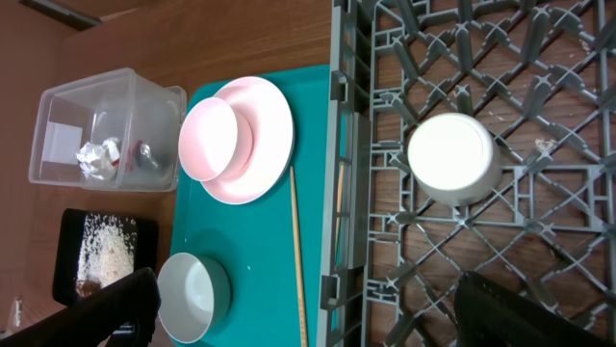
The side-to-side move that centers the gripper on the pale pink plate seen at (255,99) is 7.6 centimetres to the left.
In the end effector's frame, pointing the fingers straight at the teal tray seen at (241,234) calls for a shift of 9.5 centimetres to the left and 19.8 centimetres down.
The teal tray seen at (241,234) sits 37.2 centimetres from the gripper's fingertips.
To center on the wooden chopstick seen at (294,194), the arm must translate left.
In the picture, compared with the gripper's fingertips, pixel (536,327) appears lower.
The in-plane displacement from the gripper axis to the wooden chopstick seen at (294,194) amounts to 1.7 centimetres to the left and 12.6 centimetres down.
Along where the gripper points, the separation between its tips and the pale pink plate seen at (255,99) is 38.7 centimetres.
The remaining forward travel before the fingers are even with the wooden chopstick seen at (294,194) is 29.0 centimetres.
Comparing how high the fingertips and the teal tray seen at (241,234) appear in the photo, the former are lower.
